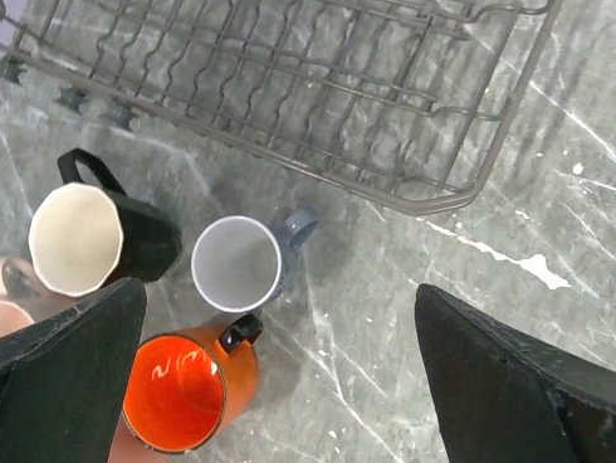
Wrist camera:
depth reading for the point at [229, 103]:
18 in
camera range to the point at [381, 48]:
17 in
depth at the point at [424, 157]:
16 in
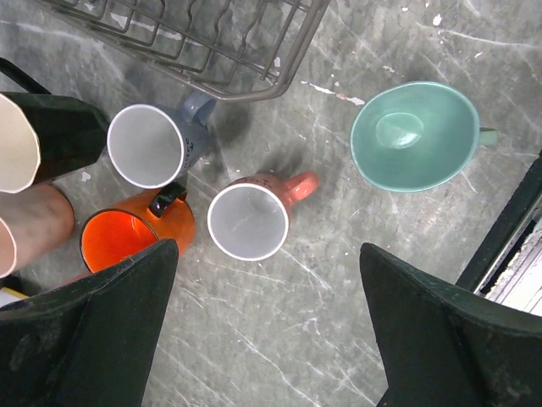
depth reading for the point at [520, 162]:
12 in
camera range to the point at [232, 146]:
14 in
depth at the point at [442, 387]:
3 in
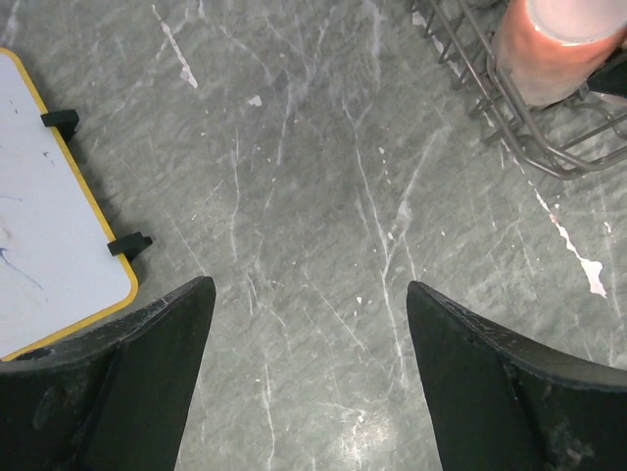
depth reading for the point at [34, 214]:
14 in
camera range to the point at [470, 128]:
14 in
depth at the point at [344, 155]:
15 in
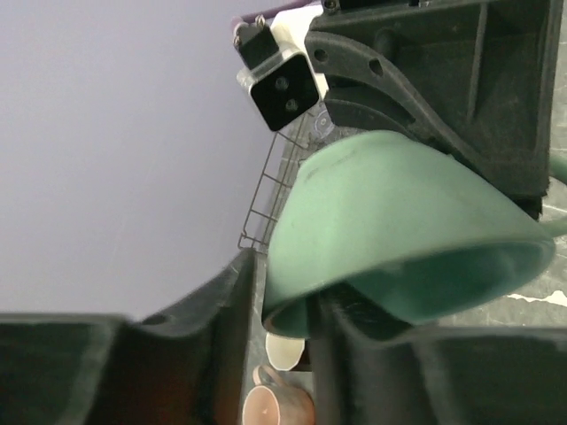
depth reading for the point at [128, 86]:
25 in
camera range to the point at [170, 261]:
27 in
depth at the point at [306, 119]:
34 in
